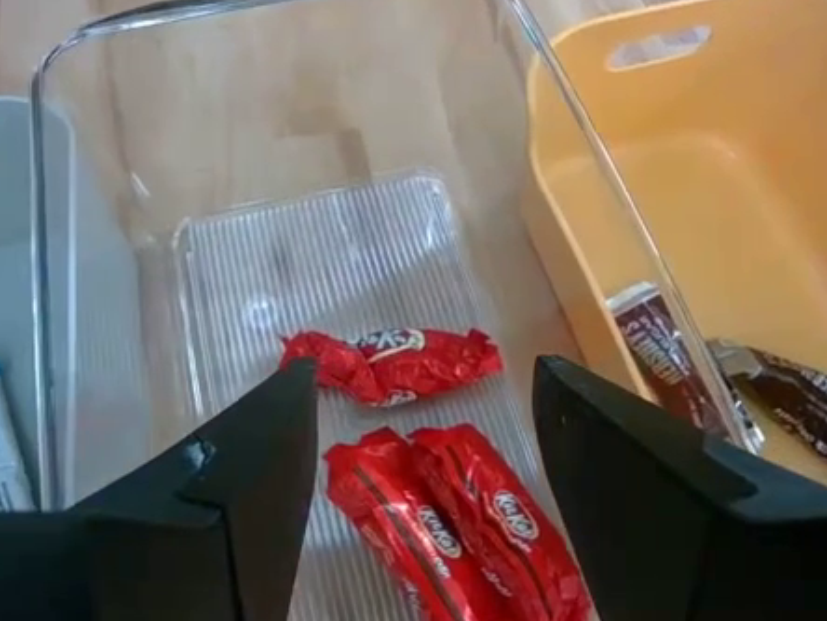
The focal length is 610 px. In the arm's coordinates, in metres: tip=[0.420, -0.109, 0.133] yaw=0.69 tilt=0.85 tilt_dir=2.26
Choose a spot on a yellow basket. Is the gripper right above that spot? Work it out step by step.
Yellow basket: at (725, 176)
Going straight down, the gripper lands at: (414, 495)
Error right in the image: about 0.152 m
Error up in the image: about 0.146 m
Image right, in the arm's axes = (cos(yaw), sin(yaw)) = (cos(0.69), sin(0.69)) = (0.771, 0.637)
Image up, in the arm's axes = (-sin(yaw), cos(yaw)) = (-0.637, 0.771)
Move = error right * image right + error up * image up = 0.152 * (0.771, 0.637) + 0.146 * (-0.637, 0.771) = (0.024, 0.209) m
Target = tip + move = (0.420, -0.109) + (0.024, 0.209) = (0.444, 0.100) m
Distance to move = sqrt(0.024^2 + 0.209^2) = 0.210 m
Lined up (within 0.02 m)? 0.210 >= 0.02, so no
